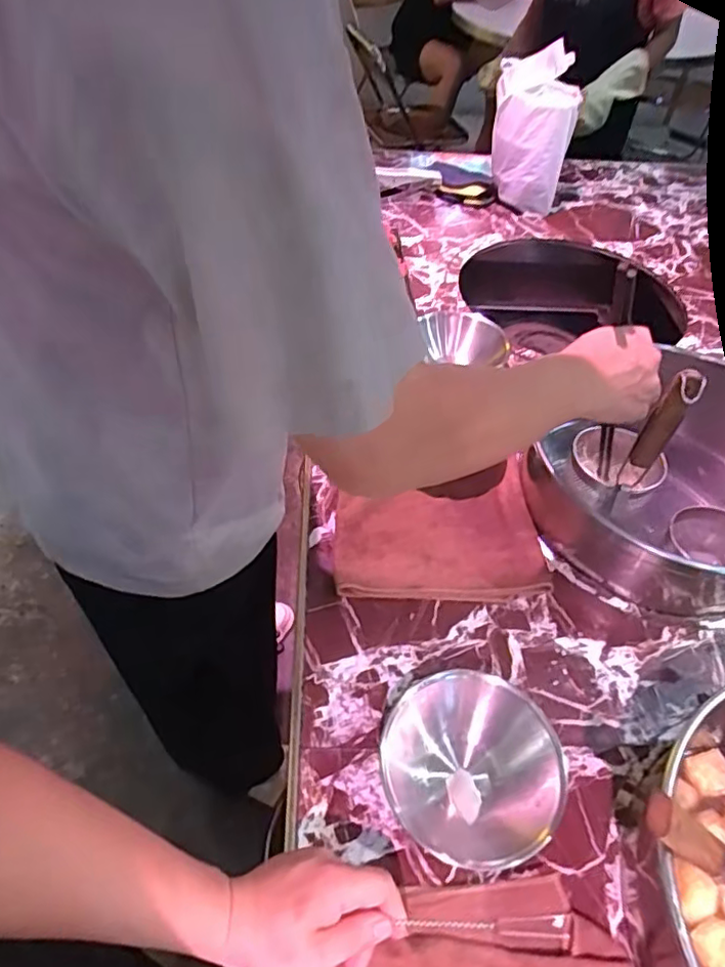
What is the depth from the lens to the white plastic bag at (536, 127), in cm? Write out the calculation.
Opposite edges: (558, 39), (541, 215)
Physical size across the line of sight ~ 34.8 cm
Size in pixels = sqrt((558 - 541)**2 + (215 - 39)**2) = 177 px
Focal length ~ 610 px
Distance = focal length * physical size / size in pixels = 610 * 34.8 / 177 = 119.9 cm
